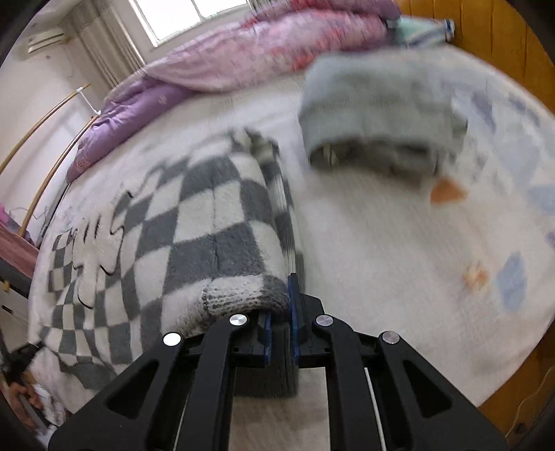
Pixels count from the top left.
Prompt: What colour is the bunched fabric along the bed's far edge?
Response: Pink and purple

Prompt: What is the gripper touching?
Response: The gripper's dark jaws appear to be holding the edge of a grey-and-cream checked knit garment.

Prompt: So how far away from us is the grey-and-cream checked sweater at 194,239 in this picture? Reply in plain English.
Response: I'd estimate 13.6 cm.

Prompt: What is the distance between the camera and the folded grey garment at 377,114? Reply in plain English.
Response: 18.3 cm from the camera.

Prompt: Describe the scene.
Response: A dark gripper reaches over a bed covered with a pale floral sheet, where a checked knit garment is spread out. A folded grey fabric item lies nearby, and pink and purple patterned fabric is bunched along the far edge. Part of a bright window is visible at the top.

